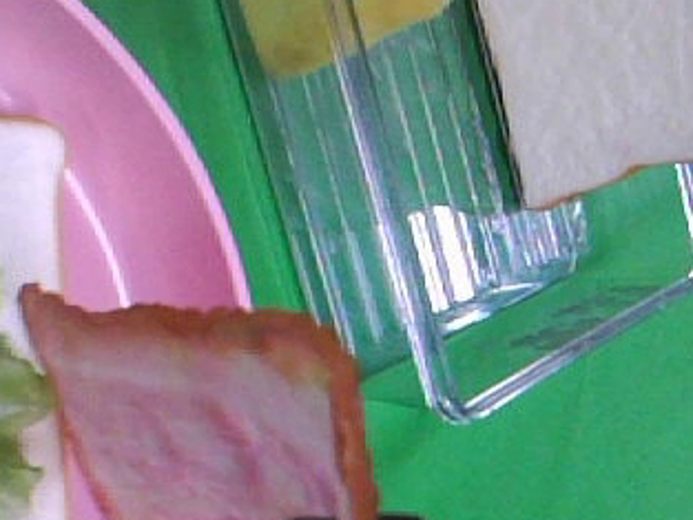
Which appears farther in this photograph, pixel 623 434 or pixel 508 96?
pixel 623 434

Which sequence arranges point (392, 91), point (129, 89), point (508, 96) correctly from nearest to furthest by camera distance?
point (129, 89) → point (392, 91) → point (508, 96)

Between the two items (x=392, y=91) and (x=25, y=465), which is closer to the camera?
(x=25, y=465)

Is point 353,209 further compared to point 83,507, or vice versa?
point 353,209

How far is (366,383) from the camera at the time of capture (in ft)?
1.003

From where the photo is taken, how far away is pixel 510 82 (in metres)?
0.345

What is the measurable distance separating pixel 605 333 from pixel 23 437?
0.165 meters

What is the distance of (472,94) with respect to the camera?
0.350 m

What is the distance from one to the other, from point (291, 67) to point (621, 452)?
0.633 feet

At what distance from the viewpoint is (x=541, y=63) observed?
0.338 metres

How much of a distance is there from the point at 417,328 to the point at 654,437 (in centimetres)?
17.8

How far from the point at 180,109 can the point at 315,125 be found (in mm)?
37

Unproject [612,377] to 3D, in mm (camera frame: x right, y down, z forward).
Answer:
(94, 42, 385)

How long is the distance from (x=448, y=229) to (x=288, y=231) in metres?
0.063

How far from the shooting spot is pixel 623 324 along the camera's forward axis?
310mm

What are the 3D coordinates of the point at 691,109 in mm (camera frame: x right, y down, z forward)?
(99, -43, 316)

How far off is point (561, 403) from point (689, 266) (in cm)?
6.1

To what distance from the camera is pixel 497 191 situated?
0.350m

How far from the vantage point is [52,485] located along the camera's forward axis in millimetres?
214

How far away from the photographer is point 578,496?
366mm

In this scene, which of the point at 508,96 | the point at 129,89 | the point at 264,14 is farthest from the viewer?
the point at 508,96

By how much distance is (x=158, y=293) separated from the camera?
0.791ft

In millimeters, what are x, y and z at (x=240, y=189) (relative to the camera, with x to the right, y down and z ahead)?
(-28, -18, 285)
